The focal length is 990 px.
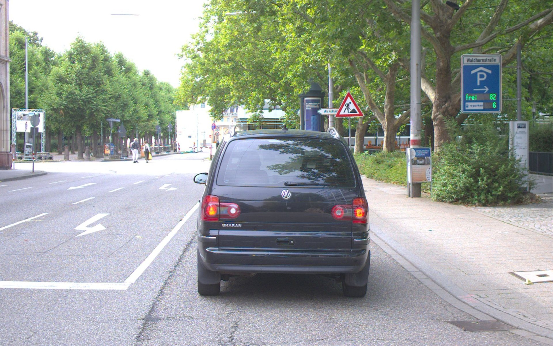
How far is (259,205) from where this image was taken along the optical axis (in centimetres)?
908

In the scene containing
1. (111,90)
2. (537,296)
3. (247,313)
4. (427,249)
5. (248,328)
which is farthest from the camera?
(111,90)

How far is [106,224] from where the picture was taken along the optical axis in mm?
18249

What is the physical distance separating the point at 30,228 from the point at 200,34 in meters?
45.8

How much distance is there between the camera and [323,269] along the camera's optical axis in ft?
29.7

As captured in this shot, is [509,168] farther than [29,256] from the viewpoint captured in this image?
Yes

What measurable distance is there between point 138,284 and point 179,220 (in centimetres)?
835

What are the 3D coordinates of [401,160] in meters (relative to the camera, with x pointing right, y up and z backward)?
(4.61, 0.34, -35.81)

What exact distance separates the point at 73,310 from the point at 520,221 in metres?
11.4

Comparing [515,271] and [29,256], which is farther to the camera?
[29,256]

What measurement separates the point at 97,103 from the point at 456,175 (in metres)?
56.9

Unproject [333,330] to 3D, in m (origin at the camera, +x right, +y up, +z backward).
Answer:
(0.52, -1.41, -8.70)

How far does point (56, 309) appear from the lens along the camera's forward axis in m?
9.43

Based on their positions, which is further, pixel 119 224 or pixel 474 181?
pixel 474 181

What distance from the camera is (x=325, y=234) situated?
9070 mm

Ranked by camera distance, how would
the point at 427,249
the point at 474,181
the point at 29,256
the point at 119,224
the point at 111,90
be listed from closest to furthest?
the point at 29,256, the point at 427,249, the point at 119,224, the point at 474,181, the point at 111,90

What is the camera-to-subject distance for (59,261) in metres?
13.1

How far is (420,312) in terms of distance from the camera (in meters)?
9.72

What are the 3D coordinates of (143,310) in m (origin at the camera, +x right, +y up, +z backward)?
(-1.25, -1.34, -9.46)

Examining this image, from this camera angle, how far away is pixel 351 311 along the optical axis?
9.72 metres

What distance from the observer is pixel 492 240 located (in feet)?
51.4

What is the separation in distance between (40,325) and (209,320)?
4.92 ft

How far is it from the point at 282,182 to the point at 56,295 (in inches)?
112
